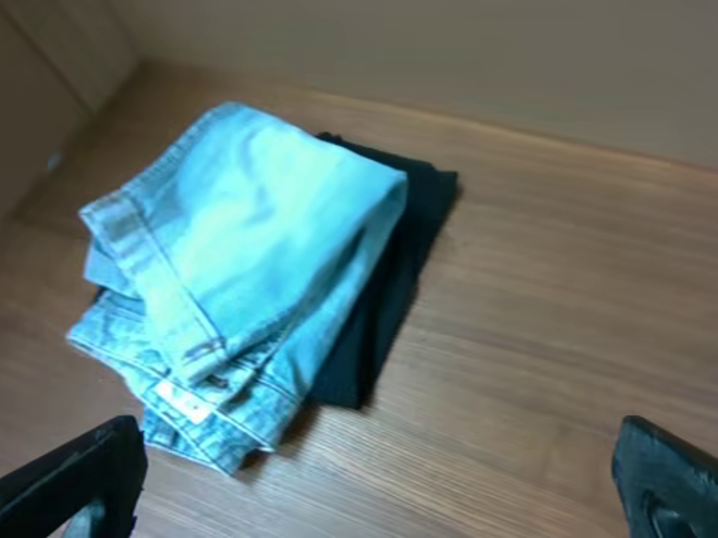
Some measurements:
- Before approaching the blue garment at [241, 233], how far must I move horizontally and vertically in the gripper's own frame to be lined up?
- The gripper should go 122 mm left and 83 mm down.
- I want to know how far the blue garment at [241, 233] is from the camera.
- 416 mm.
